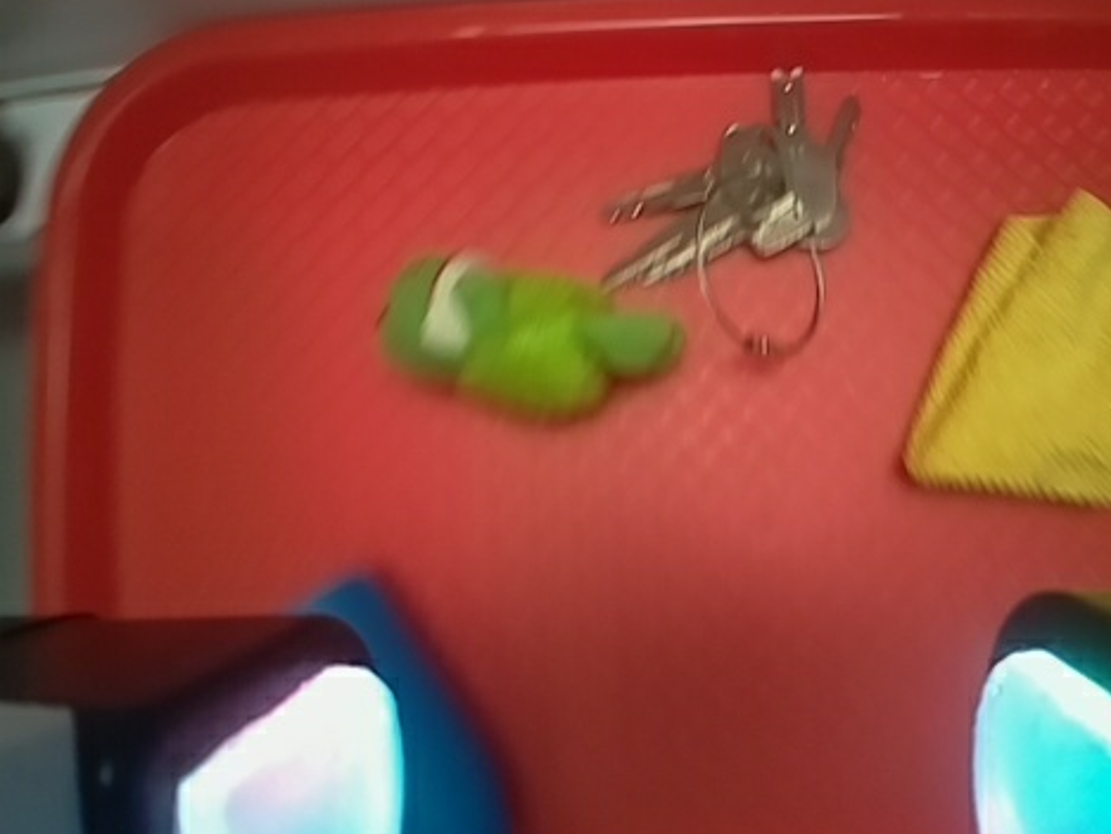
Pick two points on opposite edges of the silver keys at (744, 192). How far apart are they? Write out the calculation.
Actual span: about 7.7 cm
Endpoints: (702, 291), (799, 69)
Span in the image = sqrt((799 - 702)^2 + (291 - 69)^2) = 242 px
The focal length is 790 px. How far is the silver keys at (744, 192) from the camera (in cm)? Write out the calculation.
Depth = focal length * actual span / span in the image = 790 * 7.7 / 242 = 25.1 cm
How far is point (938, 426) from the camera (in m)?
0.218
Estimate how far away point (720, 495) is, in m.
0.228
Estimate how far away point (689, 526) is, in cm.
22.7
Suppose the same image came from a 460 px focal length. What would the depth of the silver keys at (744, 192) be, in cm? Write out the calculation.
Depth = focal length * actual span / span in the image = 460 * 7.7 / 242 = 14.6 cm
